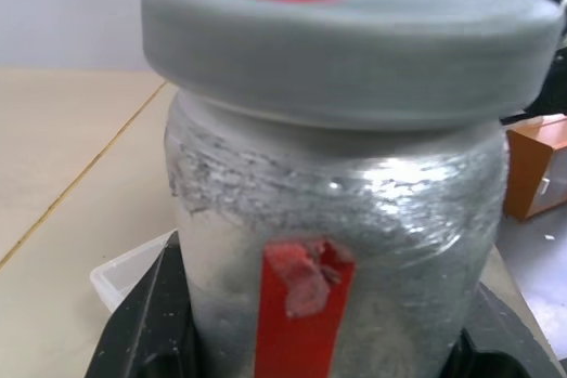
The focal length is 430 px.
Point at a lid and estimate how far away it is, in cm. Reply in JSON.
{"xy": [329, 48], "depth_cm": 4.7}
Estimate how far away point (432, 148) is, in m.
0.05
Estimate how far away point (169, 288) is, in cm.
6.8
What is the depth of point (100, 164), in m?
0.41
